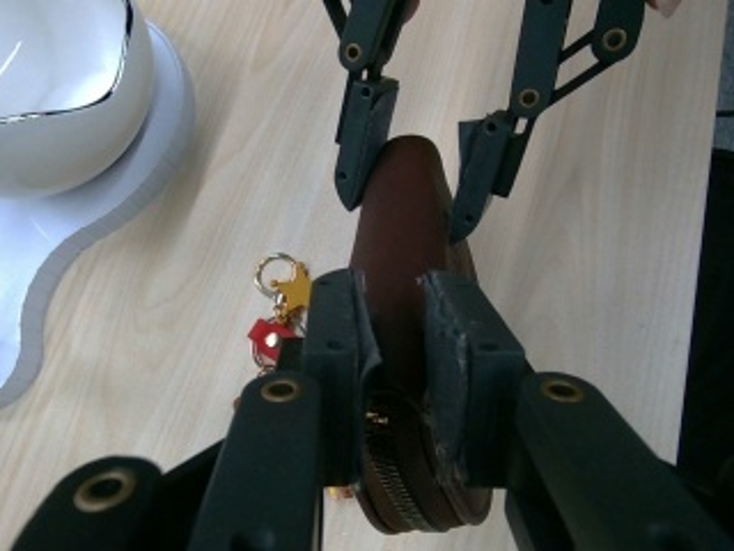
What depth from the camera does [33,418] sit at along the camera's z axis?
9.75 inches

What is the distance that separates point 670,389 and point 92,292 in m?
0.287

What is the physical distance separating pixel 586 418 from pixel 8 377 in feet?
0.901

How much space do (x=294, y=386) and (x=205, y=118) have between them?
0.261m

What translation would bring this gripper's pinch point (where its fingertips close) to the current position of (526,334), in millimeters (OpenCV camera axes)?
(67, 19, 118)

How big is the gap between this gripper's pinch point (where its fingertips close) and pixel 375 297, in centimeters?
0.9

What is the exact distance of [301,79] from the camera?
29.3cm

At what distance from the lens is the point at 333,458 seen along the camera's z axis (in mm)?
77

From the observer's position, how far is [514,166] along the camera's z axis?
0.148m

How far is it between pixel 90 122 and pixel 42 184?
41 mm

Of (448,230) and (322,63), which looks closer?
(448,230)

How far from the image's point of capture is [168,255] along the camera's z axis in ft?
0.875

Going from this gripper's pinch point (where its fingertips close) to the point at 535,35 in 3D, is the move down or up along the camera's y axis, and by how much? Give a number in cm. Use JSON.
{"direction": "up", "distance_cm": 6.9}

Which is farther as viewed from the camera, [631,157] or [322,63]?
[322,63]

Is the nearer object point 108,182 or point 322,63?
point 108,182

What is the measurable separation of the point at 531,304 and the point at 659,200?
0.267ft

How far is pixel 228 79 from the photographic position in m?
0.300

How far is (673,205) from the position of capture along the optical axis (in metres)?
0.242

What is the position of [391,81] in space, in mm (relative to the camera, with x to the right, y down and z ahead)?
(8, -62, 160)

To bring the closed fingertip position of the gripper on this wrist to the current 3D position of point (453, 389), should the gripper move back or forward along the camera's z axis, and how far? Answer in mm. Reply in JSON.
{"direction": "back", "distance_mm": 33}

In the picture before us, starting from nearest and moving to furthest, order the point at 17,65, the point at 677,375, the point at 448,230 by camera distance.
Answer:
the point at 448,230 < the point at 677,375 < the point at 17,65

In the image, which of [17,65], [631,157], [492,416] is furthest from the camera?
[17,65]

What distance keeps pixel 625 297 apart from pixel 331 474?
0.652ft

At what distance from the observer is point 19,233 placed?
26.8 centimetres

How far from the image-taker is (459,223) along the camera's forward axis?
14.7 centimetres

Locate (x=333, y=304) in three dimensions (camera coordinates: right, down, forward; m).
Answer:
(-0.006, 0.005, 0.091)

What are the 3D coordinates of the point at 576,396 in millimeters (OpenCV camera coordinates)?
(29, 17, 70)
